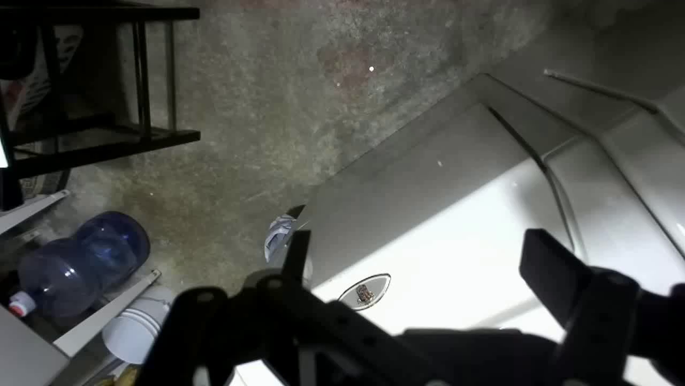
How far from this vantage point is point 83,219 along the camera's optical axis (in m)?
1.758

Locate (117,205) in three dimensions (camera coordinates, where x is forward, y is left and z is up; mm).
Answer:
(1690, 981, -45)

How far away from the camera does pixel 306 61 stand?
130.3 centimetres

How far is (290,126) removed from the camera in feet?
4.584

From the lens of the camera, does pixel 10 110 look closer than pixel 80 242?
Yes

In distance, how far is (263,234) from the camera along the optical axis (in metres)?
1.601

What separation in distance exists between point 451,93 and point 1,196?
1.196m

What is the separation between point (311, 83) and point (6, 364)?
1.209 meters

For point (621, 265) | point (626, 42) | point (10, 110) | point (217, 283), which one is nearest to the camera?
point (621, 265)

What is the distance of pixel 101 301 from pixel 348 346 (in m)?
1.929

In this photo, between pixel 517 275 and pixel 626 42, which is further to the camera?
pixel 626 42

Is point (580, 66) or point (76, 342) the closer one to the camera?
point (580, 66)

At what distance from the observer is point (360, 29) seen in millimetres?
1235

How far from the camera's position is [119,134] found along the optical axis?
1539 mm

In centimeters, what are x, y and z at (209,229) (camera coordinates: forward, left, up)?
(164.3, 56.9, -14.5)

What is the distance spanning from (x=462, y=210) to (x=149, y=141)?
1.110 meters

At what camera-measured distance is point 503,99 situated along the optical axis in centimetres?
83.8

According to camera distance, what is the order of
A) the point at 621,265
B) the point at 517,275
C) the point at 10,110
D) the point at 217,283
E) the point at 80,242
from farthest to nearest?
the point at 217,283
the point at 80,242
the point at 10,110
the point at 517,275
the point at 621,265

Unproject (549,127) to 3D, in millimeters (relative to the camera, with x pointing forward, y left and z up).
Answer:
(539, -280, 92)

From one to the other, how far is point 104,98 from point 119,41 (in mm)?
232

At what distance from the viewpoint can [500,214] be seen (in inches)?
18.87

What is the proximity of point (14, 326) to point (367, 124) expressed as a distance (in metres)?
1.238

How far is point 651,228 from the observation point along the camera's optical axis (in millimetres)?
412
